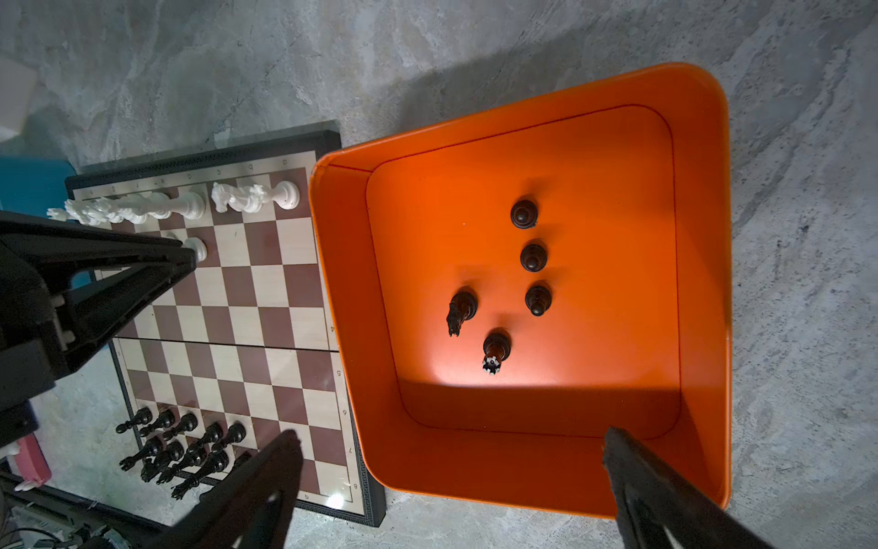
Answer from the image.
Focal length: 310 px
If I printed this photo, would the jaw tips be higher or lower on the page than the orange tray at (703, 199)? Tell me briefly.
The jaw tips are lower in the photo.
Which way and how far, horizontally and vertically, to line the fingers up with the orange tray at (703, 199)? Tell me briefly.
I'd say 107 millimeters to the right and 54 millimeters up.
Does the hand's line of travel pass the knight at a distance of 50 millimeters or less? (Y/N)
Y
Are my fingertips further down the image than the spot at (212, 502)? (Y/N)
N.
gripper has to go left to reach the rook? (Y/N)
N
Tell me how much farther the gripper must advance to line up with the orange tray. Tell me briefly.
65 millimeters in the pointing direction.
